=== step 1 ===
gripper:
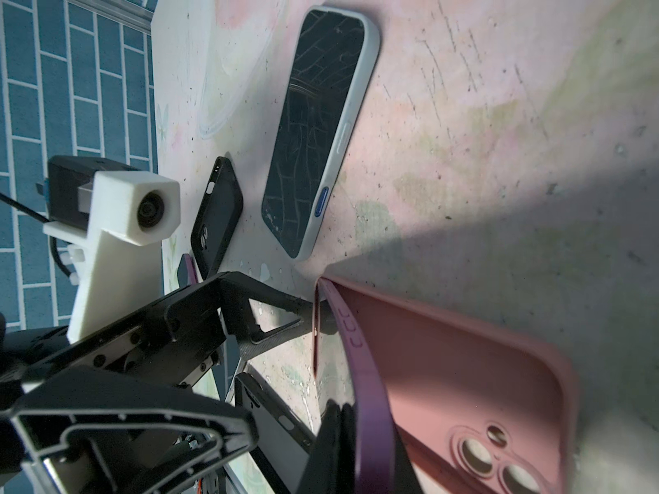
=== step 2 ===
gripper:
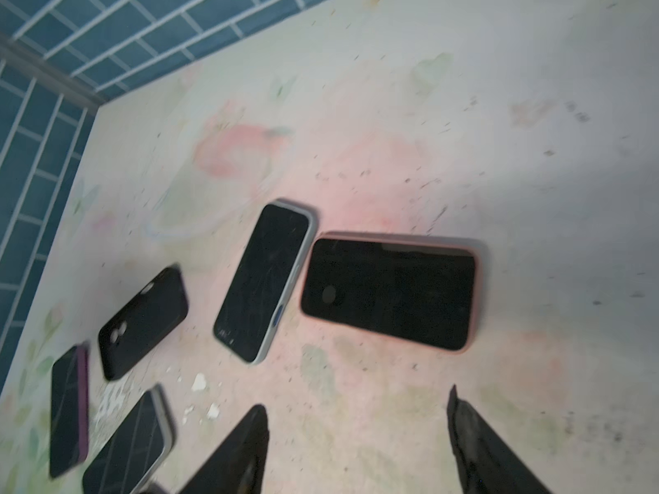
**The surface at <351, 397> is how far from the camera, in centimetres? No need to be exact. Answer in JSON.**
{"answer_cm": 22}

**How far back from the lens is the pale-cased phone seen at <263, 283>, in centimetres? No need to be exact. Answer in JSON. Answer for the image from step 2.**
{"answer_cm": 29}

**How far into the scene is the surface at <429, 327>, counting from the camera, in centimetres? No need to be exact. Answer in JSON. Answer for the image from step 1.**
{"answer_cm": 13}

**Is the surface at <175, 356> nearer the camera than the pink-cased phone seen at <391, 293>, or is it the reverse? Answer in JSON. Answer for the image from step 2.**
{"answer": "pink-cased phone seen at <391, 293>"}

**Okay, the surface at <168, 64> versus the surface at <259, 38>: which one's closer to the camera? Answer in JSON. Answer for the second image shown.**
{"answer": "surface at <259, 38>"}

